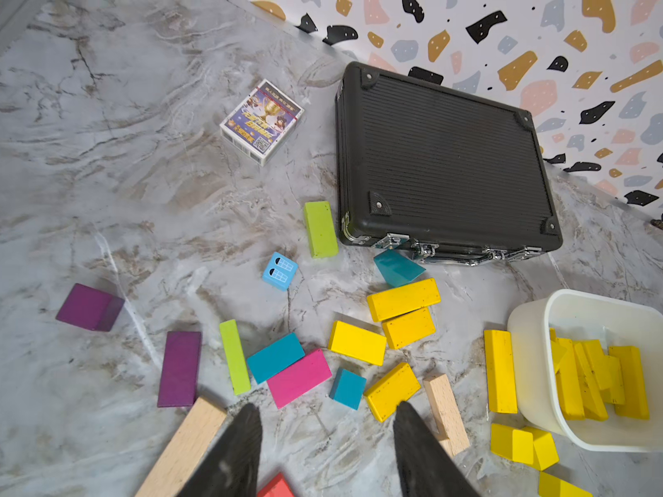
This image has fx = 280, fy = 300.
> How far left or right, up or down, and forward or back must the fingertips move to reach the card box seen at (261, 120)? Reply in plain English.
Head 3.1 inches left, 3.0 inches up and 11.8 inches forward.
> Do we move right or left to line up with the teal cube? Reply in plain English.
From what I can see, right.
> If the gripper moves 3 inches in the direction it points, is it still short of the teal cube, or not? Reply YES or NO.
YES.
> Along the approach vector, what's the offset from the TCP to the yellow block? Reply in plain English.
Still 5.7 inches.
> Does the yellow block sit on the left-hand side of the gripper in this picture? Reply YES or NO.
NO.
